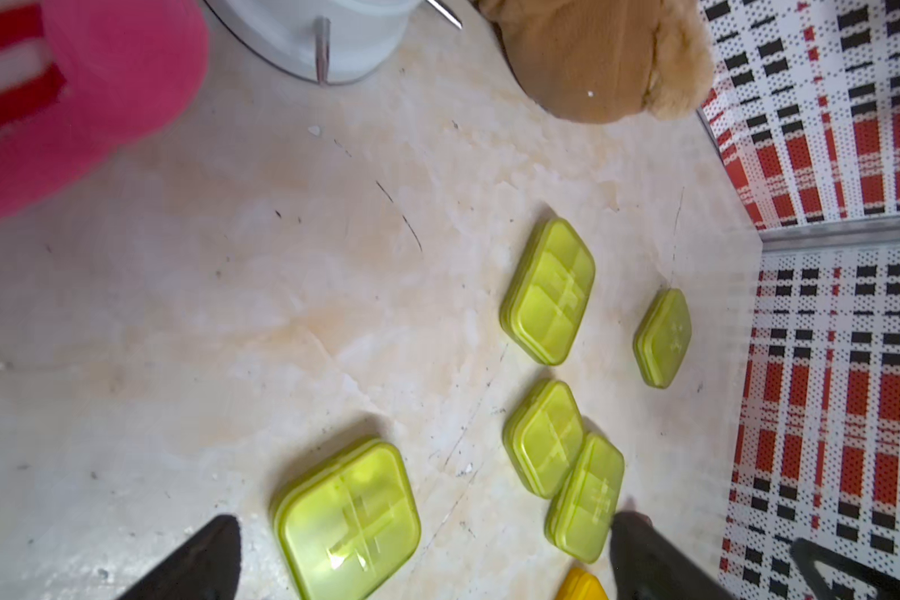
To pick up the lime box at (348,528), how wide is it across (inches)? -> I'd say 2.8in.
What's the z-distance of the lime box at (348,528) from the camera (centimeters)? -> About 19.5cm.
